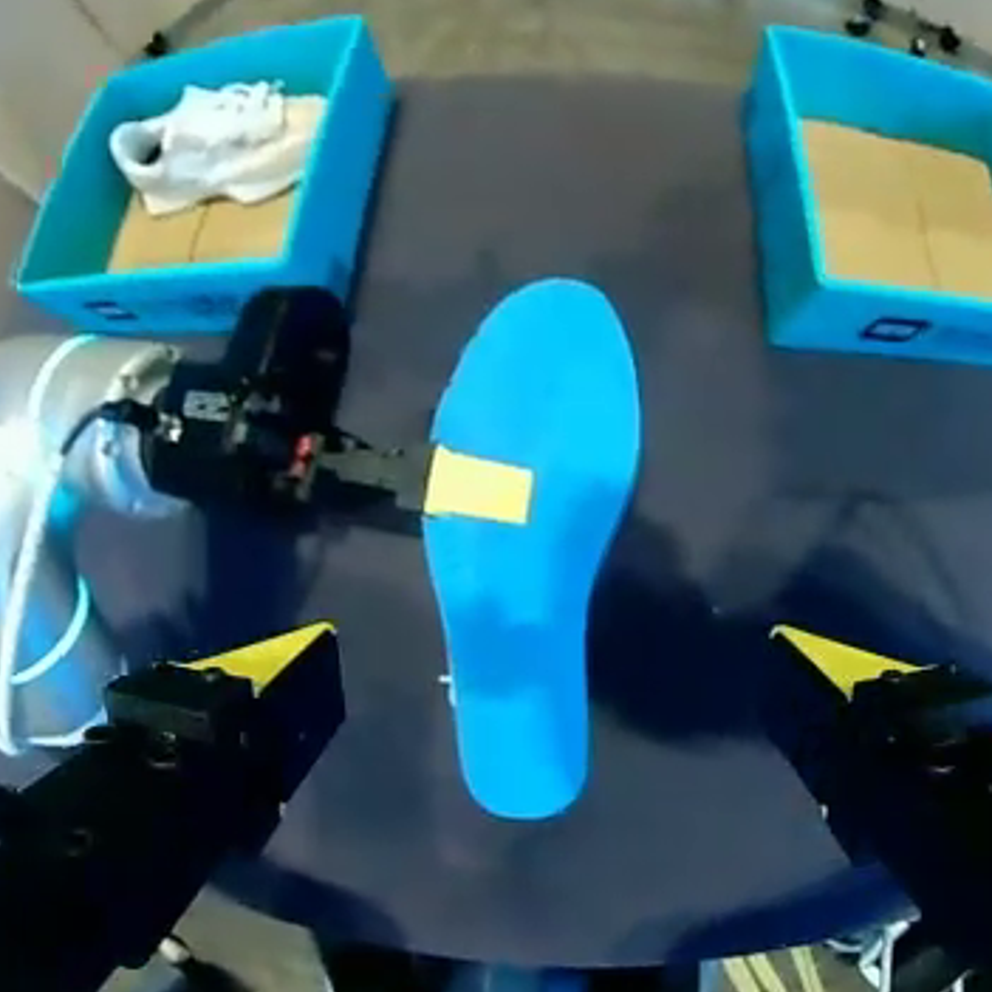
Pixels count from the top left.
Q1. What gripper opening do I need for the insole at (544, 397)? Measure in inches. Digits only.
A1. 2.9

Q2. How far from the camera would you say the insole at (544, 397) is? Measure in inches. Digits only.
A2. 10.0

